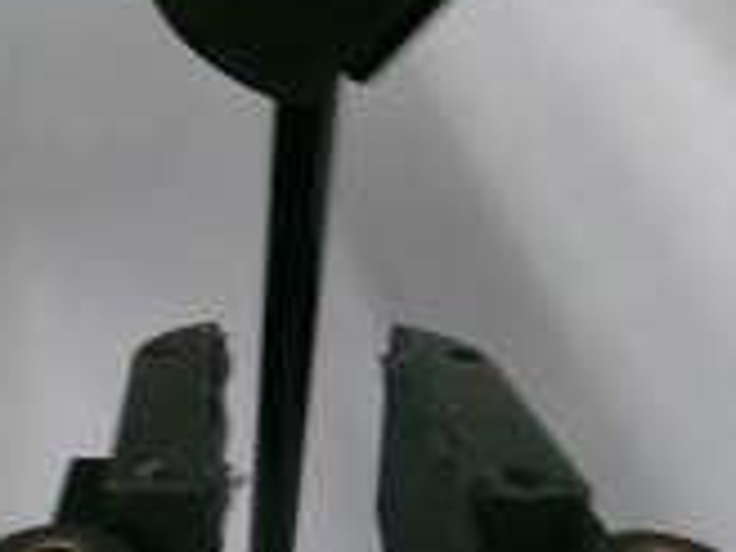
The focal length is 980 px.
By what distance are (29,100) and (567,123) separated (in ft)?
0.42

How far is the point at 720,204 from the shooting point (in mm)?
227

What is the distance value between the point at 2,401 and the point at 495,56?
0.14 meters

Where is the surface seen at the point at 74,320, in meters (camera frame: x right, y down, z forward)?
(-0.061, 0.009, 0.196)

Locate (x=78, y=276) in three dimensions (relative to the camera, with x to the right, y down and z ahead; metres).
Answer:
(-0.062, 0.000, 0.202)

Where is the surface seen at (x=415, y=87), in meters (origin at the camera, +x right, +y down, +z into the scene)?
(0.010, -0.045, 0.243)

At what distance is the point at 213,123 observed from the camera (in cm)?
23.1

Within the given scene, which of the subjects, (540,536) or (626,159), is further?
(626,159)

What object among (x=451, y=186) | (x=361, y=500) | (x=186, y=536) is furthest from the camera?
(x=451, y=186)

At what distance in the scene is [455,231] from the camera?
0.22 metres

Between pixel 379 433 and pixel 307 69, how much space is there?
0.382 ft

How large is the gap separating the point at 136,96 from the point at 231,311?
68mm

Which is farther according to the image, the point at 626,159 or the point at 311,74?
the point at 626,159

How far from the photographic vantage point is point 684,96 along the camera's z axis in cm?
24.7

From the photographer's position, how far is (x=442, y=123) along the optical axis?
0.24 meters

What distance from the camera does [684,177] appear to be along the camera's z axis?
23.1cm

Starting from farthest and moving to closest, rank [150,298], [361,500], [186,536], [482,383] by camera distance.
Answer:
1. [150,298]
2. [361,500]
3. [482,383]
4. [186,536]

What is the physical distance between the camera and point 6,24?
247 millimetres

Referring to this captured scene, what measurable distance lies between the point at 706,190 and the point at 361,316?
83 millimetres

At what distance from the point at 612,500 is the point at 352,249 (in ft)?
0.24

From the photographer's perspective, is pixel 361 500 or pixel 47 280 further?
pixel 47 280

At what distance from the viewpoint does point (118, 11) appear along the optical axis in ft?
0.83

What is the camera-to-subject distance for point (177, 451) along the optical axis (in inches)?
3.05
